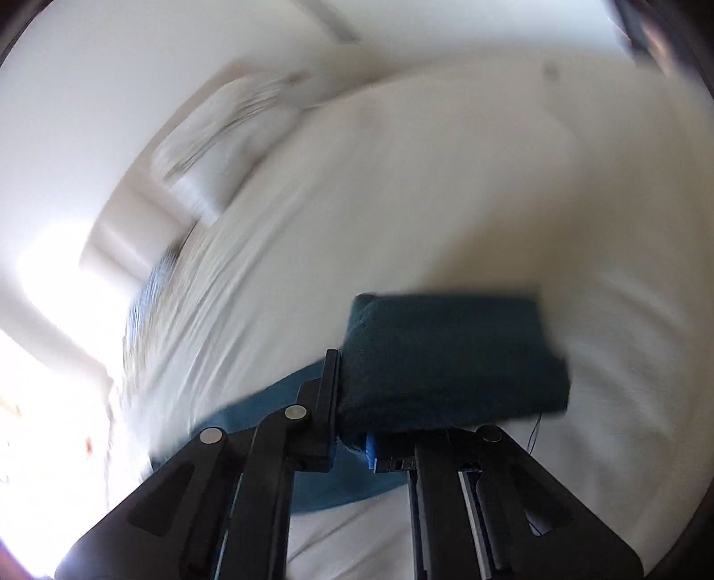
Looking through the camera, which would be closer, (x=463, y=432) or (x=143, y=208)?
(x=463, y=432)

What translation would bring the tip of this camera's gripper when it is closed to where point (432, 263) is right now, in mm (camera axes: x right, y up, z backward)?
(66, 56, -84)

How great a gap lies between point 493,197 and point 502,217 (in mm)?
27

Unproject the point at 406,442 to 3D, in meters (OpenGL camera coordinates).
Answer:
(0.016, -0.043, -0.068)

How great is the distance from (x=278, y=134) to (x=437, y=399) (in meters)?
1.180

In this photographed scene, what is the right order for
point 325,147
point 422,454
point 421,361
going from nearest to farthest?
point 422,454, point 421,361, point 325,147

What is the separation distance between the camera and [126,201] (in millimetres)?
1244

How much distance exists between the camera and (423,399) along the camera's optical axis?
0.074 meters

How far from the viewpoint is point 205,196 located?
0.961m

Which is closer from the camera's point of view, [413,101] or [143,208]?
[413,101]

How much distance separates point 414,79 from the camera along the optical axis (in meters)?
0.517

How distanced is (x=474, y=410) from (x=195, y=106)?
6.441 feet

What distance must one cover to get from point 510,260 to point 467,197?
0.085 metres

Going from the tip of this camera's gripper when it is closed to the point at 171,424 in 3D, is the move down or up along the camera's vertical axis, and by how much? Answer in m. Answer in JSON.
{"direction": "down", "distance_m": 0.221}

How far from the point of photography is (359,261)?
11.05 inches

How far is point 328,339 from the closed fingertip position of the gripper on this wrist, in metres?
0.124

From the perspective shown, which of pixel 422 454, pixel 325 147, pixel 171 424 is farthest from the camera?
pixel 325 147

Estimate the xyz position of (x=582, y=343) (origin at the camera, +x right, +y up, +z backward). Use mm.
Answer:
(129, -31, -110)

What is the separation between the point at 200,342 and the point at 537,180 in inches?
22.01

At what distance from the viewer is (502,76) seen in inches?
11.75

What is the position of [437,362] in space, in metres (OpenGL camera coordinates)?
(0.029, -0.024, -0.086)

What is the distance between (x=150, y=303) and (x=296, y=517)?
1.513 m

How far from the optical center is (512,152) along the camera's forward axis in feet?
0.690

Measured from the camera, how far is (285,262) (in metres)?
0.388

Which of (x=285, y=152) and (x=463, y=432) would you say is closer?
(x=463, y=432)

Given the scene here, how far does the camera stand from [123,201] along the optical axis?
4.054ft

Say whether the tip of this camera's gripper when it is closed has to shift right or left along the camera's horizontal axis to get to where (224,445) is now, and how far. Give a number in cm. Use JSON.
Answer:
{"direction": "left", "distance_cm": 3.6}
